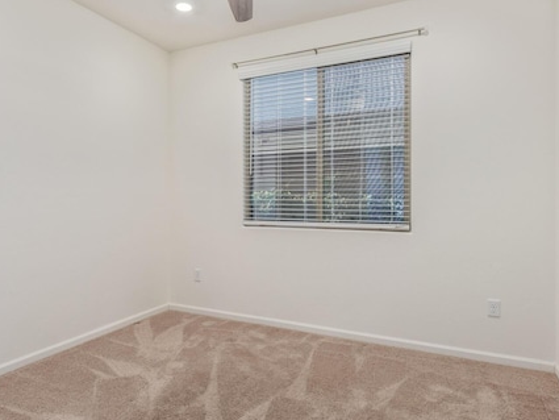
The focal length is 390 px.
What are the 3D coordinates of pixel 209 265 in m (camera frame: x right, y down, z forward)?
(-0.68, 0.53, 3.75)

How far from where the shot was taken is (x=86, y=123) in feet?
9.67

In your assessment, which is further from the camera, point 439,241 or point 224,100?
point 224,100

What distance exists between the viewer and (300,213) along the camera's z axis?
11.3 feet

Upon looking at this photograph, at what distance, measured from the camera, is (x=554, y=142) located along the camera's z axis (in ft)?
8.91

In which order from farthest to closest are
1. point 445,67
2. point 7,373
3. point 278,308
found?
1. point 278,308
2. point 445,67
3. point 7,373

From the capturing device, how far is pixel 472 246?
292cm

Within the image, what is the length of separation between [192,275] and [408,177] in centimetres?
216

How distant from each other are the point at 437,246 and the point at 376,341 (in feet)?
2.83

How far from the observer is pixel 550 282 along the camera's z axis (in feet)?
9.10

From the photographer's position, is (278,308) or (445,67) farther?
(278,308)

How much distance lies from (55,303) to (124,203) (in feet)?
3.25

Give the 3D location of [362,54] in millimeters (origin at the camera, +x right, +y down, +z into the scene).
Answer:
(642, -1231, 3155)

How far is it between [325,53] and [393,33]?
0.54 metres

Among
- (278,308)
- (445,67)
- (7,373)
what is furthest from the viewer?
(278,308)

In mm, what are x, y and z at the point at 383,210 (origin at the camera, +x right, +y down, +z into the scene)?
(792, -5, 3169)

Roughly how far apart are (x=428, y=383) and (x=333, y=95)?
7.21 ft

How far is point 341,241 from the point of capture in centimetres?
327

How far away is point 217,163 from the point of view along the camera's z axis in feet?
12.2

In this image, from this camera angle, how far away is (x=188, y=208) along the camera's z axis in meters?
3.84

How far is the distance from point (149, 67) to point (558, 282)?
3.61m

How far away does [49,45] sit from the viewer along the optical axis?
263cm
